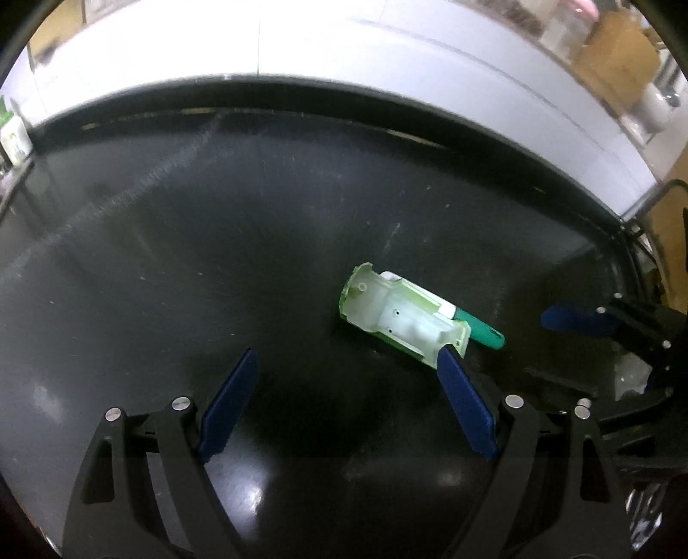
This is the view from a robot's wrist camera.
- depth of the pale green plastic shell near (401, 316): 5.6 in
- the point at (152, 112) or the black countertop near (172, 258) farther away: the point at (152, 112)
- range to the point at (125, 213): 6.2 in
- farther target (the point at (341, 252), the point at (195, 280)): the point at (341, 252)
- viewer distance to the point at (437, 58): 7.0 in
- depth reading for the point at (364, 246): 7.1 in
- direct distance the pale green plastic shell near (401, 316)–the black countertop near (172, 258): 5.9 in
